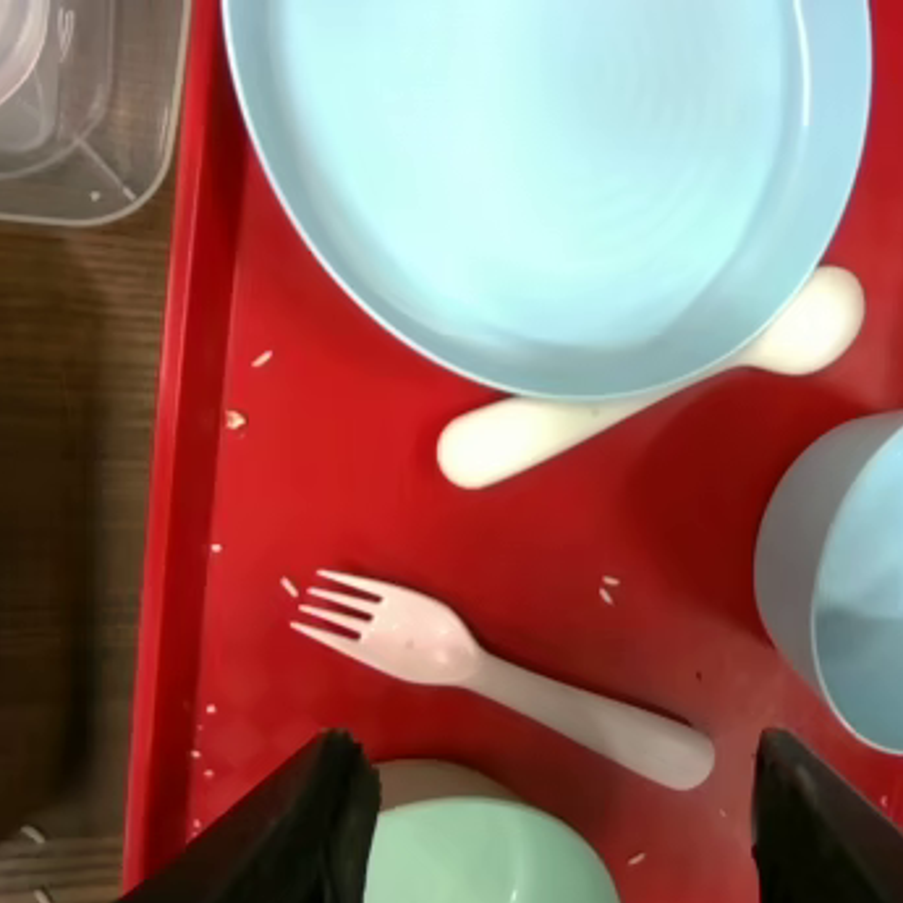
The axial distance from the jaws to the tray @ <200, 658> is 4.4 inches.
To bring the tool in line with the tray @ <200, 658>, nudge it left.
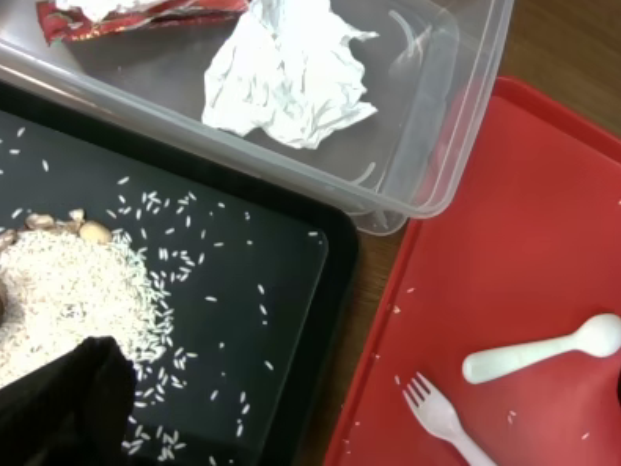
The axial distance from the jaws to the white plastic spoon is 8.8 inches.
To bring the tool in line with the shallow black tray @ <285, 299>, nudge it left.
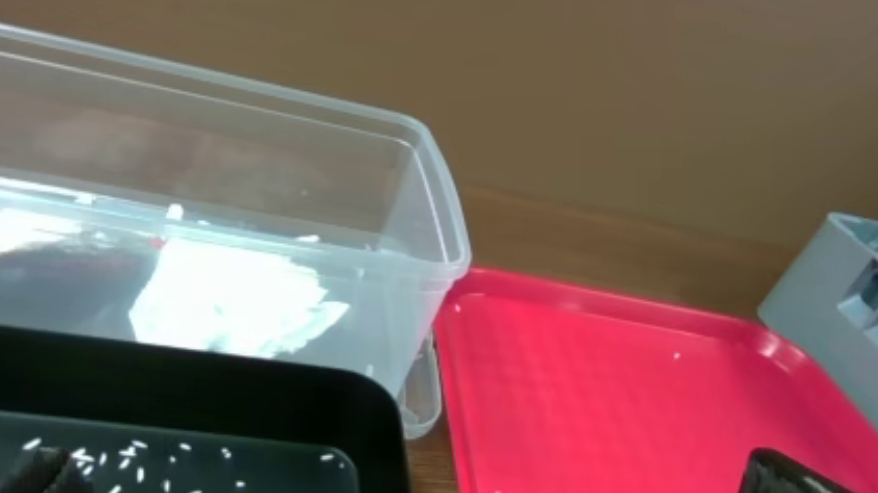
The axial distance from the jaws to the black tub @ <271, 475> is 6.0 inches.
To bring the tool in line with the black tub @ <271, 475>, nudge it left.
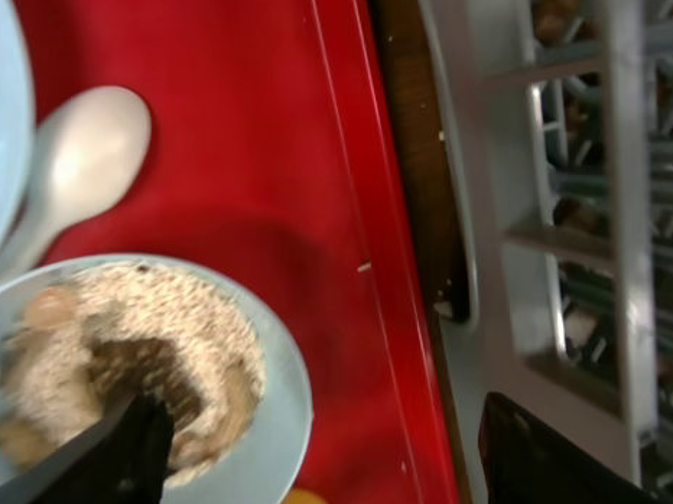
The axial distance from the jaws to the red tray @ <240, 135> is 4.4 inches.
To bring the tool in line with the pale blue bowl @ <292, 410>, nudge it left.
